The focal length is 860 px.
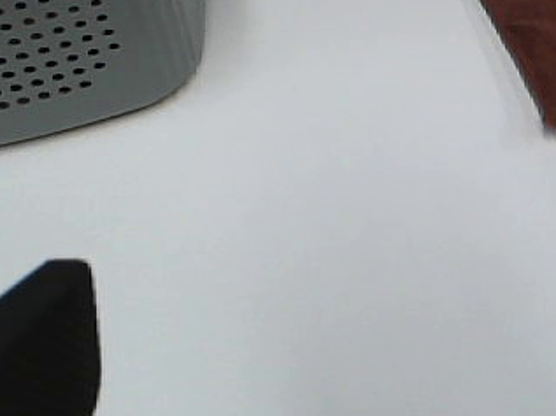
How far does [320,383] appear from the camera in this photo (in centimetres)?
38.8

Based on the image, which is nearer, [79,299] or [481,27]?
[79,299]

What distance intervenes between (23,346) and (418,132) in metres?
0.37

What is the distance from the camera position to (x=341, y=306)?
405mm

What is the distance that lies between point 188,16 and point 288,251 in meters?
0.14

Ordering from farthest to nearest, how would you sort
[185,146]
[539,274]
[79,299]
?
1. [185,146]
2. [539,274]
3. [79,299]

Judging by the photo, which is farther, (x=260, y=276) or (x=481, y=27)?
(x=481, y=27)

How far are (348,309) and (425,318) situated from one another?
0.04 meters

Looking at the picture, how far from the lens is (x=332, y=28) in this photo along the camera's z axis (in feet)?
1.65

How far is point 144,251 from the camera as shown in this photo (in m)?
0.44

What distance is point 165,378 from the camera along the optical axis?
39.9cm

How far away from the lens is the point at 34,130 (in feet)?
1.54

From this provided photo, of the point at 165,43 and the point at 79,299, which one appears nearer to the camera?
the point at 79,299

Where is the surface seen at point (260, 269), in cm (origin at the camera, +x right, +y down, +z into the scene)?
(-0.8, 2.9, 42.1)

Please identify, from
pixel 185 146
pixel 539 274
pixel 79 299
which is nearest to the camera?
pixel 79 299

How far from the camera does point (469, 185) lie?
0.43 meters

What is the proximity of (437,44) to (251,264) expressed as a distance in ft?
0.56

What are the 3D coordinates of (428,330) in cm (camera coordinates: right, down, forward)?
(6.7, 5.4, 39.3)

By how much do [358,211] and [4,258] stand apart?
17.5 cm

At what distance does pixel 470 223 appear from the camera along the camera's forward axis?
419mm

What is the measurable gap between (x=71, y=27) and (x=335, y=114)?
0.14 meters

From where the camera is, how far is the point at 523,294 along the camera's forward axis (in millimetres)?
395

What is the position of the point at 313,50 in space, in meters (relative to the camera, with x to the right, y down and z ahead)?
(0.020, -0.091, 0.495)
